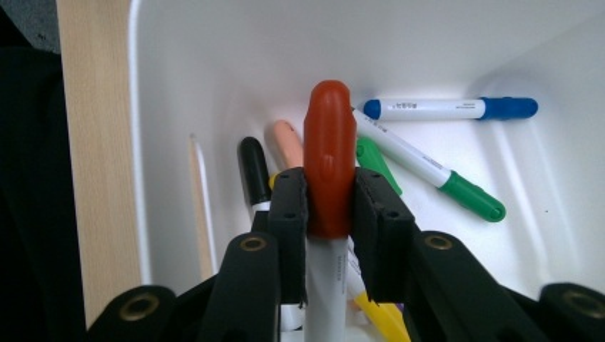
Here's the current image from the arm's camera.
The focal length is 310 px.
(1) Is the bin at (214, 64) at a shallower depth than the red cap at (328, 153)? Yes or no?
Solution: No
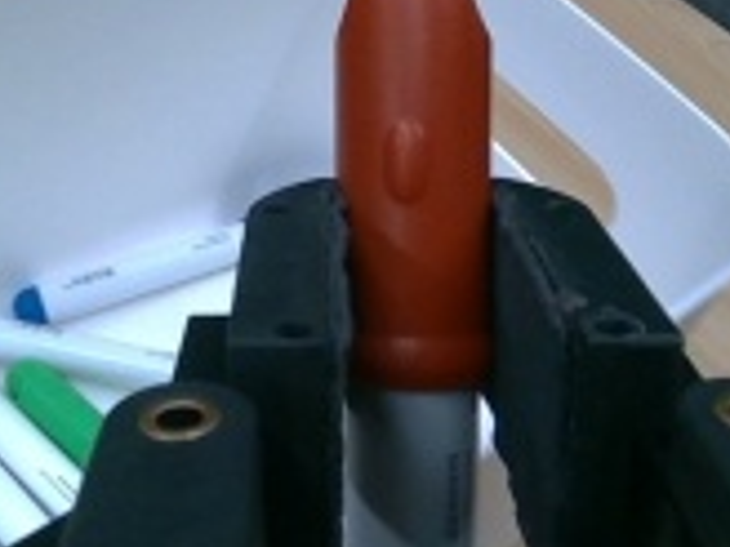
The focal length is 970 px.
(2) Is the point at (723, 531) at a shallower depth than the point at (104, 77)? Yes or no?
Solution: Yes
